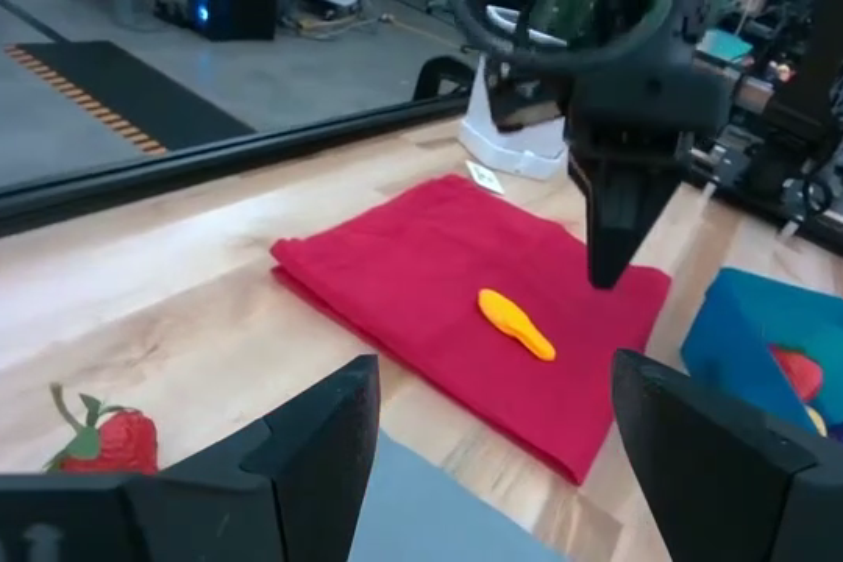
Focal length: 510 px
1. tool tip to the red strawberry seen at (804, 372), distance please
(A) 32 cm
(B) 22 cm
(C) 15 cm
(A) 32 cm
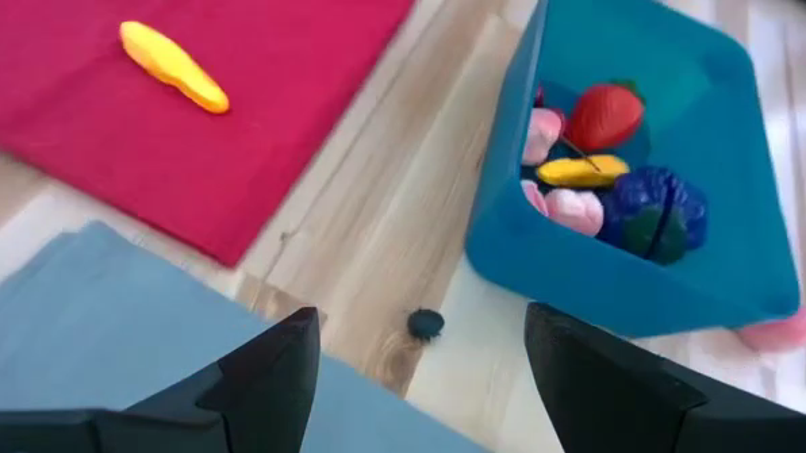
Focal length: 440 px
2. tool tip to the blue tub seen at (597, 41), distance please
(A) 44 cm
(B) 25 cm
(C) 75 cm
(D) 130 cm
(B) 25 cm
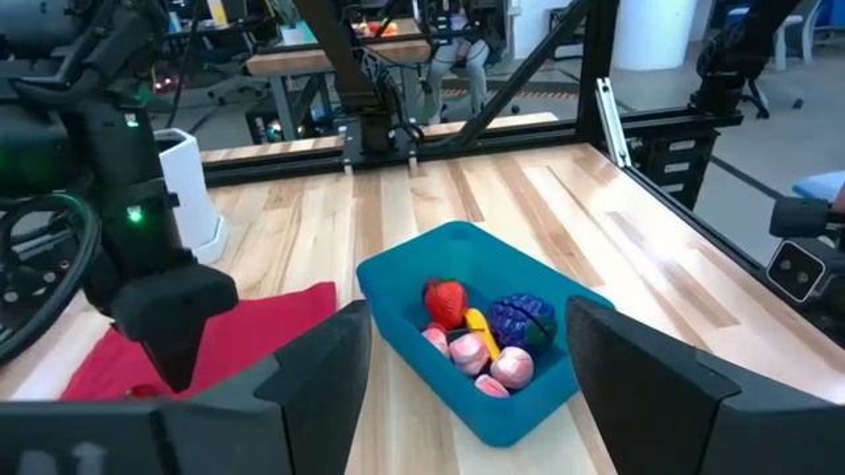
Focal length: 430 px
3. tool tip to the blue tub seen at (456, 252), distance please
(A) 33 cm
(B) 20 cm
(A) 33 cm
